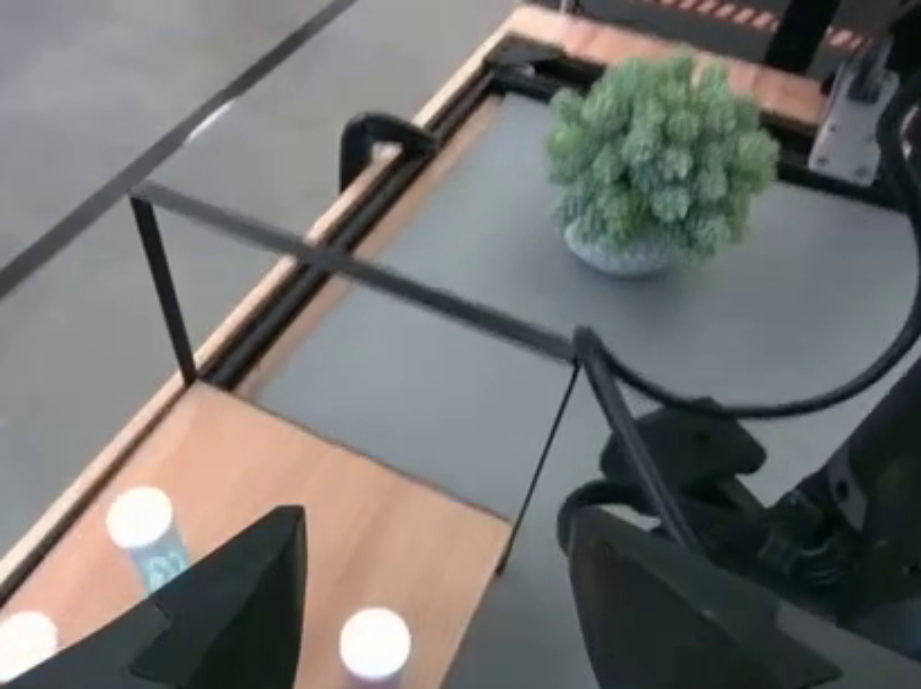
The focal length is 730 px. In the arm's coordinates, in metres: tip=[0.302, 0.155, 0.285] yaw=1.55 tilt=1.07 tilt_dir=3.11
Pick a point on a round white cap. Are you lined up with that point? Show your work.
Round white cap: at (140, 512)
Spot straight below the gripper: below the image
Gap right in the image ~ -0.106 m
Gap up in the image ~ 0.109 m
Image right, in the arm's axes = (cos(yaw), sin(yaw)) = (cos(1.55), sin(1.55)) = (0.021, 1.000)
Image up, in the arm's axes = (-sin(yaw), cos(yaw)) = (-1.000, 0.021)
Move = gap right * image right + gap up * image up = -0.106 * (0.021, 1.000) + 0.109 * (-1.000, 0.021) = (-0.111, -0.104) m
Goal = tip + move = (0.302, 0.155) + (-0.111, -0.104) = (0.191, 0.051) m
Distance to move = sqrt((-0.111)**2 + (-0.104)**2) = 0.152 m
Lined up (within 0.02 m)? 0.152 >= 0.02, so no
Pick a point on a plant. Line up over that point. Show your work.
Plant: at (661, 144)
Spot straight below the gripper: below the image
Gap right in the image ~ 0.166 m
Gap up in the image ~ 0.353 m
Image right, in the arm's axes = (cos(yaw), sin(yaw)) = (cos(1.55), sin(1.55)) = (0.021, 1.000)
Image up, in the arm's axes = (-sin(yaw), cos(yaw)) = (-1.000, 0.021)
Move = gap right * image right + gap up * image up = 0.166 * (0.021, 1.000) + 0.353 * (-1.000, 0.021) = (-0.350, 0.173) m
Goal = tip + move = (0.302, 0.155) + (-0.350, 0.173) = (-0.048, 0.328) m
Distance to move = sqrt((-0.350)**2 + 0.173**2) = 0.390 m
Lined up to begin with (within 0.02 m)? 0.390 >= 0.02, so no
